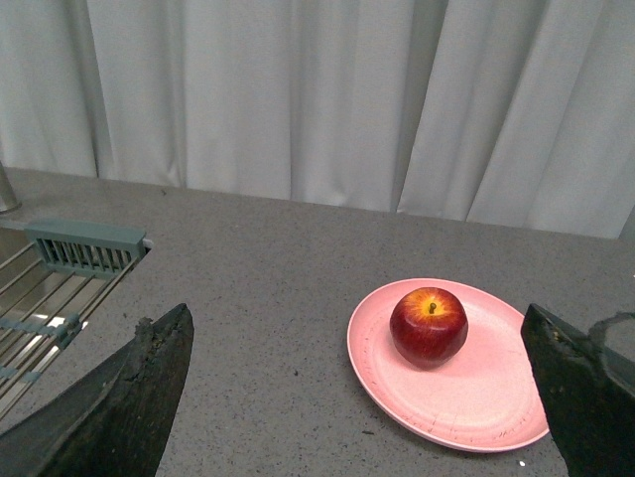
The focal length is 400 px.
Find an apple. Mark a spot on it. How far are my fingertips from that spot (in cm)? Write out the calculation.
Where the fingertips would meet: at (357, 316), depth ≈ 10.2 cm
Apple: at (429, 318), depth ≈ 40.1 cm
Forward = object depth - fingertip depth = 40.1 - 10.2 = 29.9 cm
Right of the fingertips ≈ 10.3 cm
Down from the fingertips ≈ 5.7 cm
Straight-line distance = √(forward² + right² + down²) = √(29.9² + 10.3² + 5.7²) = 32.1 cm
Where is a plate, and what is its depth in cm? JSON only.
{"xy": [477, 404], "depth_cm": 39.7}
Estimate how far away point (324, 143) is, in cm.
69.5
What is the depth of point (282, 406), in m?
0.39
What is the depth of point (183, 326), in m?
0.09
